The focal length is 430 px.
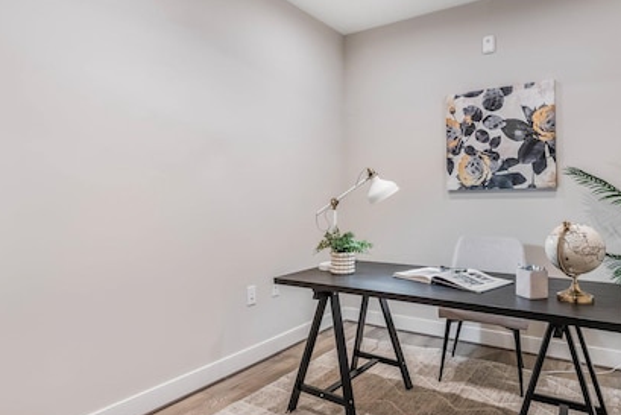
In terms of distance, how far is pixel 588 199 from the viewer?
288cm

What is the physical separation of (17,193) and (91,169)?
1.13 ft

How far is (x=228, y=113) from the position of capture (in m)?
2.86

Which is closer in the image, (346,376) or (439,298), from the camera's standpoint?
(439,298)

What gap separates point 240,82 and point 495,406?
99.3 inches

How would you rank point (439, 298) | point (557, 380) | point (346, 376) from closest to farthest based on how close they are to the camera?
point (439, 298) → point (346, 376) → point (557, 380)

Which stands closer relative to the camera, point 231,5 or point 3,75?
point 3,75

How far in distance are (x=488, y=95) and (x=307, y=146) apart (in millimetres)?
1470

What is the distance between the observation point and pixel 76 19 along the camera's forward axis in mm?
2075

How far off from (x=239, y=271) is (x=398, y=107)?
197 cm

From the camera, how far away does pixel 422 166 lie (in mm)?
3575

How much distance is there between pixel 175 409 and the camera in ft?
7.95

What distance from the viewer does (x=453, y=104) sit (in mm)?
3371

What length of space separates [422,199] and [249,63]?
1.77 m

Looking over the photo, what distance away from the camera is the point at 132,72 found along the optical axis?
2307 mm

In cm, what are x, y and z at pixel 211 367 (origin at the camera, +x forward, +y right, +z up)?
(272, -61, -99)

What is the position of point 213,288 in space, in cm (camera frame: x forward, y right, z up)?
(276, -61, -51)

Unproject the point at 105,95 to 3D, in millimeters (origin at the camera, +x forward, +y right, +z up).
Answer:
(2199, -1037, 572)

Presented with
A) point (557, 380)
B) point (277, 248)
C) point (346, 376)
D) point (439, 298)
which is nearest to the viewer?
point (439, 298)

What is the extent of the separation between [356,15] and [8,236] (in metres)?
2.97

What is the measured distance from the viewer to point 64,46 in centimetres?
204

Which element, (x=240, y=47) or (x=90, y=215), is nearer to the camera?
(x=90, y=215)

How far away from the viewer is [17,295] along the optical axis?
6.20ft
